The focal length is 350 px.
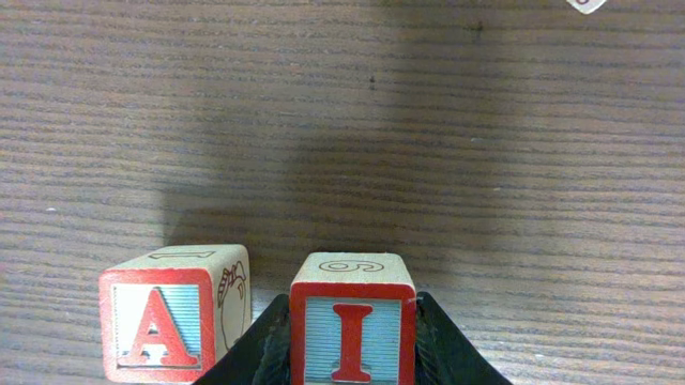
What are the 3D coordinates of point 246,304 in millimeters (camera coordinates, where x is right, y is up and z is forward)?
(-32, -36, 113)

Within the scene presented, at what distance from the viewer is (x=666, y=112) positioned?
0.111 meters

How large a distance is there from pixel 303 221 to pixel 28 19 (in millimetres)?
114

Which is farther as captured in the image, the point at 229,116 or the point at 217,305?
the point at 229,116

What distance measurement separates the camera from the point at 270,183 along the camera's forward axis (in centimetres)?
11.6

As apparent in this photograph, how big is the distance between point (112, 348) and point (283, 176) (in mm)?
66

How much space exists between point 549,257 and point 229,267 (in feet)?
0.336

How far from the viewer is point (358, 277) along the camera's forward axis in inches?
3.37

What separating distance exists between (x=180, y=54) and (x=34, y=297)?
99mm

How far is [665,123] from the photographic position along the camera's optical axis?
11.2 cm

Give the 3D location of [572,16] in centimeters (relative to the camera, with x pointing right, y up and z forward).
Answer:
(7.3, 5.7, 11.0)

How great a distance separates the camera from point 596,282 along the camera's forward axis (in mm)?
115

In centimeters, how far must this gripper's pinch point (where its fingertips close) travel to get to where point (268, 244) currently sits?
3.7

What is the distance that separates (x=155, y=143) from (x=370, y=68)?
76 millimetres

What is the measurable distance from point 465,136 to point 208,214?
8.9 centimetres

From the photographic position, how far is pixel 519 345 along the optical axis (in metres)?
0.117

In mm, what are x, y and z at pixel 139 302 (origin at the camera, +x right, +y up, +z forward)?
(-53, -28, 88)

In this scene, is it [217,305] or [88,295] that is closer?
[217,305]

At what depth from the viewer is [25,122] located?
117 millimetres

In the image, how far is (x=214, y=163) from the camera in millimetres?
116

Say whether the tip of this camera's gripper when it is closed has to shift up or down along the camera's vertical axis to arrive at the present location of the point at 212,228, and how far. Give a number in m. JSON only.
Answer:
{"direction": "up", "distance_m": 0.022}

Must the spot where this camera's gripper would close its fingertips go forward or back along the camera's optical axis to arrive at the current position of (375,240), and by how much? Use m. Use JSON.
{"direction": "forward", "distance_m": 0.021}

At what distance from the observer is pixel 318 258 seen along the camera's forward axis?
0.107 metres

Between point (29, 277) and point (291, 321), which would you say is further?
point (29, 277)

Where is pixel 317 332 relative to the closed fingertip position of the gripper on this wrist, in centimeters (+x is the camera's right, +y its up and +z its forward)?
(-0.6, 0.1, -1.3)
